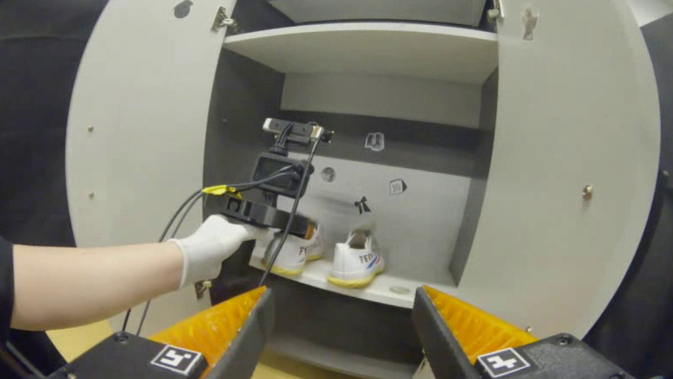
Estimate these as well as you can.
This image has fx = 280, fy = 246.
The surface at 183,139 or the surface at 165,34: which one is farther away from the camera? The surface at 183,139.
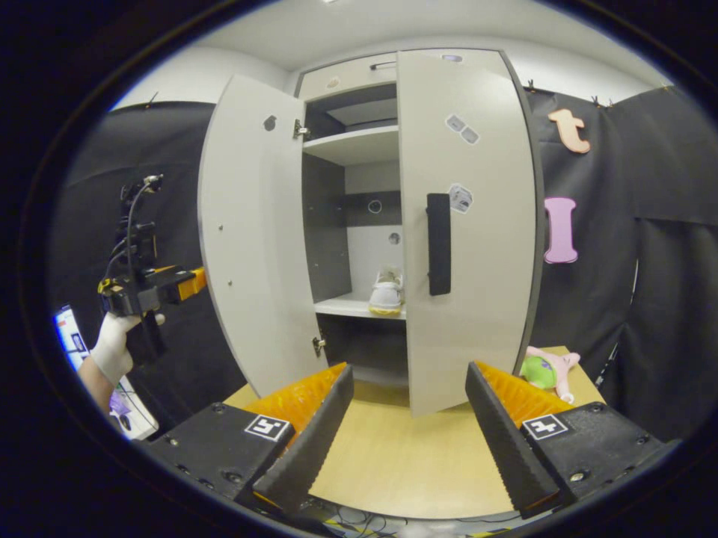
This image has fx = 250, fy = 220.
The light wooden tabletop at 402,455 or the pink-and-green plush toy at 550,370: which one is farther away from the camera? The pink-and-green plush toy.
